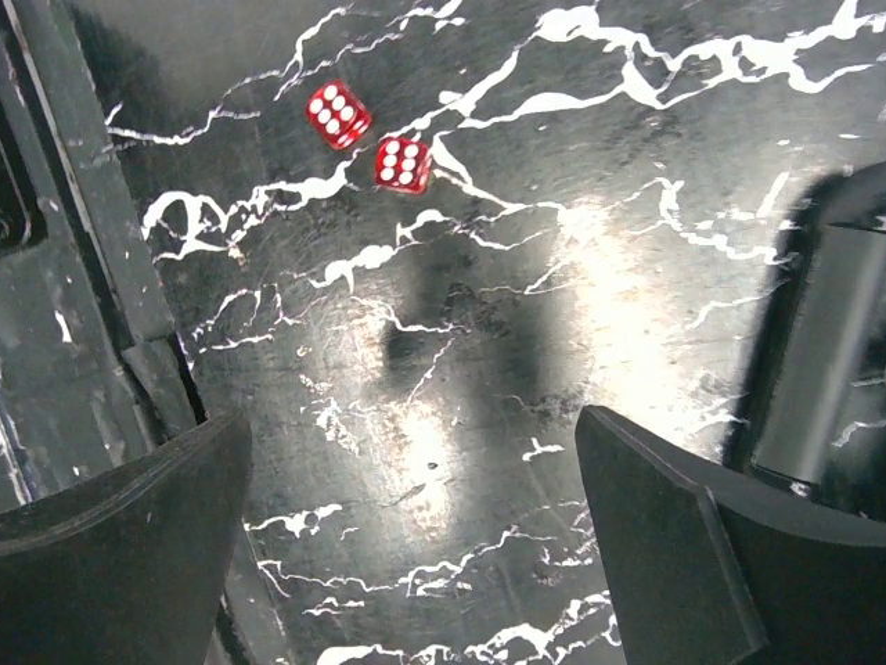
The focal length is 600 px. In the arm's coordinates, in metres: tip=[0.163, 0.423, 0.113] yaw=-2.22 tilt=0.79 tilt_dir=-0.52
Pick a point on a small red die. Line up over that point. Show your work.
Small red die: at (338, 117)
Where the gripper would land: (444, 365)
Gap right in the picture: about -0.036 m
Gap up in the picture: about 0.092 m
Picture right, in the arm's axes = (cos(yaw), sin(yaw)) = (cos(-2.22), sin(-2.22)) = (-0.605, -0.797)
Picture up, in the arm's axes = (-sin(yaw), cos(yaw)) = (0.797, -0.605)
Move = gap right * picture right + gap up * picture up = -0.036 * (-0.605, -0.797) + 0.092 * (0.797, -0.605) = (0.095, -0.027) m
New position = tip + move = (0.163, 0.423) + (0.095, -0.027) = (0.258, 0.396) m
Length of the move = sqrt(0.095^2 + (-0.027)^2) = 0.099 m
Already lined up (within 0.02 m)? 0.099 >= 0.02, so no
